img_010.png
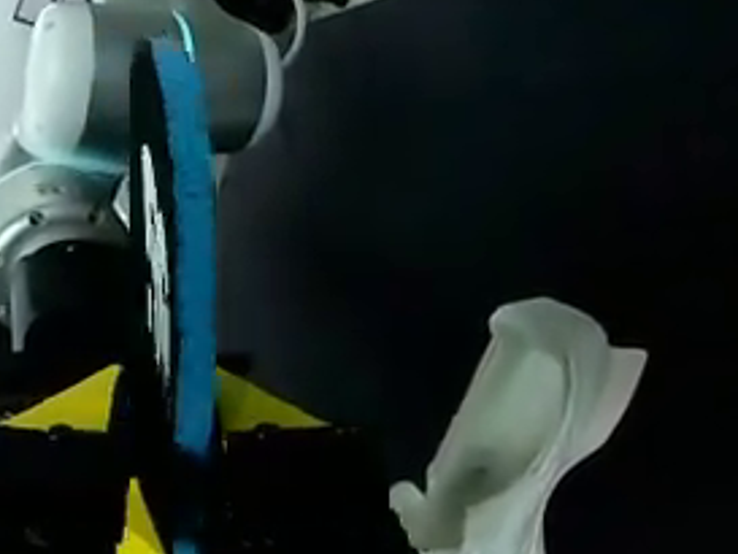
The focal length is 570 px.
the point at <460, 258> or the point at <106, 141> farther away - the point at <460, 258>
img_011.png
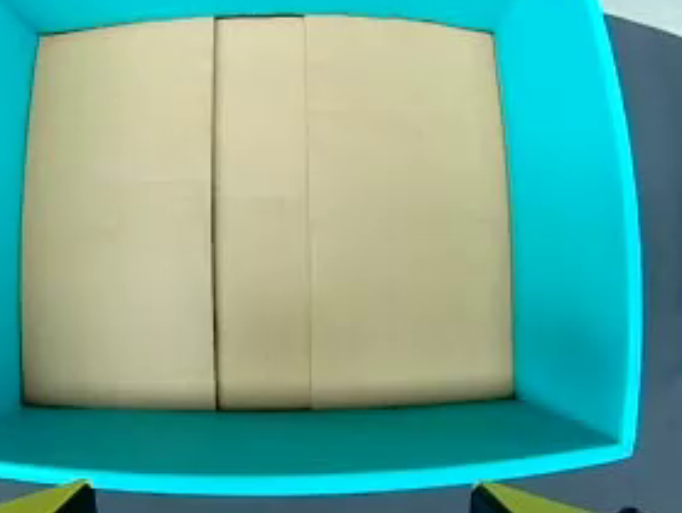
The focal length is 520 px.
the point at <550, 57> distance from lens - 289mm
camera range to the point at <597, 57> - 238mm
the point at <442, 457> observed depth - 223mm
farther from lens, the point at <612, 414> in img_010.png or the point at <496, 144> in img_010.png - the point at <496, 144> in img_010.png
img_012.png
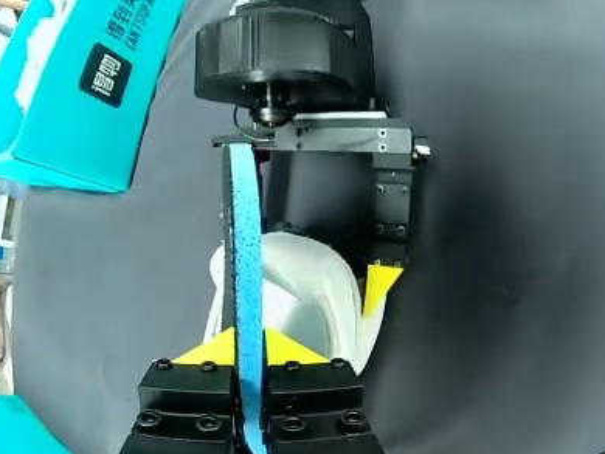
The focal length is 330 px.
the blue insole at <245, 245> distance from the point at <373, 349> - 168mm
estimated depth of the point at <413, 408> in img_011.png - 337mm
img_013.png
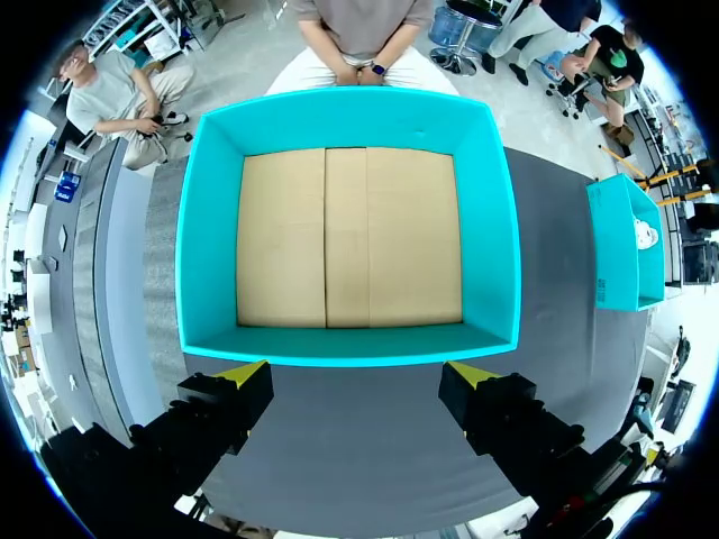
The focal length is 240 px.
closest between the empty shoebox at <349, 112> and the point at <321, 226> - the empty shoebox at <349, 112>
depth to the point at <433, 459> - 345mm
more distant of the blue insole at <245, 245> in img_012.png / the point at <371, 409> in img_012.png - the point at <371, 409> in img_012.png
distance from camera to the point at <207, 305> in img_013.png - 259mm
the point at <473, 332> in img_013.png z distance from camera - 274mm
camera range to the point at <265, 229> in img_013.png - 340mm
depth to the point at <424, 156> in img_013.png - 343mm
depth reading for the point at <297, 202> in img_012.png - 248mm
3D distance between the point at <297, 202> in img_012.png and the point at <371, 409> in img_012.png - 166mm
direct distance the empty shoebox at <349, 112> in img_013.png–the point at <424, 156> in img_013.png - 149mm
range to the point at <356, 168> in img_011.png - 352mm
